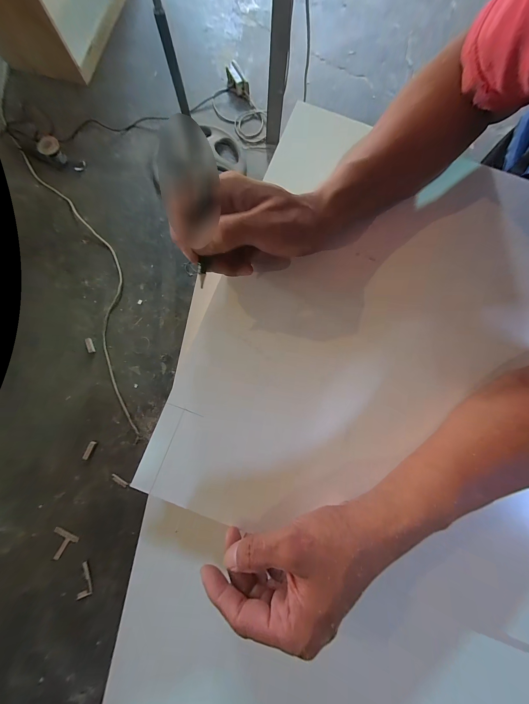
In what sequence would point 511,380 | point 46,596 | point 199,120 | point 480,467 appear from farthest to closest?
point 199,120 → point 46,596 → point 511,380 → point 480,467

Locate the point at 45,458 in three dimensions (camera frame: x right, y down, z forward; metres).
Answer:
(-0.896, 0.435, 0.960)

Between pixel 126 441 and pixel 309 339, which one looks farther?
pixel 126 441

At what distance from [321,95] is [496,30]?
161.2 cm

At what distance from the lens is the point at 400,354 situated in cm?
24.4

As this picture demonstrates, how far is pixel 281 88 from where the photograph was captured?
1069 millimetres

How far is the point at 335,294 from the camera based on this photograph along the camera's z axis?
26.0 cm

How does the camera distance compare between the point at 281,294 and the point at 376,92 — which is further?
the point at 376,92

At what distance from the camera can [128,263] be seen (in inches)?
44.97

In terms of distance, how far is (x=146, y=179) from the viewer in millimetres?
1225

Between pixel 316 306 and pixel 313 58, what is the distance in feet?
6.489

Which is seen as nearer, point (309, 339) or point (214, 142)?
point (309, 339)

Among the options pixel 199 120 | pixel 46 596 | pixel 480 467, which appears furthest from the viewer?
pixel 199 120

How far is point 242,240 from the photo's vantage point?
0.178 m

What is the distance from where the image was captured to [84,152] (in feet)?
3.983

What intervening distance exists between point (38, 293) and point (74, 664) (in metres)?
1.429

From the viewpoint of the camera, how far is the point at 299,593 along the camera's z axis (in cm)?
16.1

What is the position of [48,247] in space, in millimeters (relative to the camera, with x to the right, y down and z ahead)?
(-1052, -508, 1145)

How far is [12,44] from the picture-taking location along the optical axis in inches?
44.47

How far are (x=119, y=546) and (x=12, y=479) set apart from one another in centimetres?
49.4

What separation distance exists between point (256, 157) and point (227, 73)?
1.632ft

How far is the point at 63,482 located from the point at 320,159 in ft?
4.469

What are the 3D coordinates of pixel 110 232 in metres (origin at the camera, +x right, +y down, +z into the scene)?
(-0.762, -0.591, 1.158)
